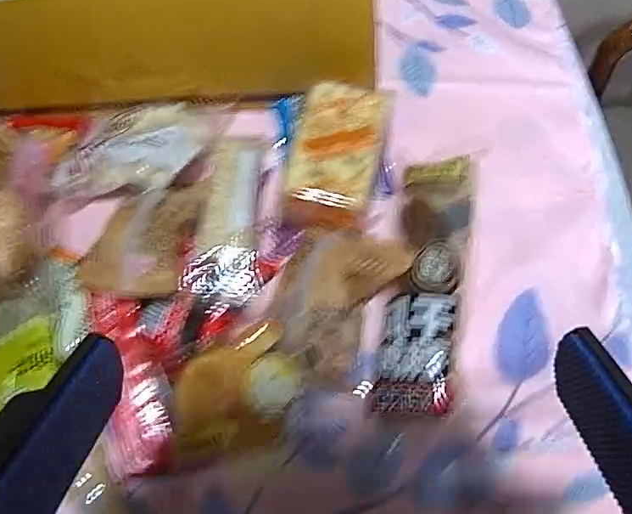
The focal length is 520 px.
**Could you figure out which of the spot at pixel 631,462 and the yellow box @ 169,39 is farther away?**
yellow box @ 169,39

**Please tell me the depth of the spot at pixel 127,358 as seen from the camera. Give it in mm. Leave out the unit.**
257

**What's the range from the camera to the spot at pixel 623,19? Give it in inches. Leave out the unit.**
25.0

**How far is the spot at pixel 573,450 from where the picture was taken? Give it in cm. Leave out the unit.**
23.3

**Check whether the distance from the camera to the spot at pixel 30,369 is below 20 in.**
yes

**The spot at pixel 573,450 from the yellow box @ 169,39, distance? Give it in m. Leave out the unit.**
0.319

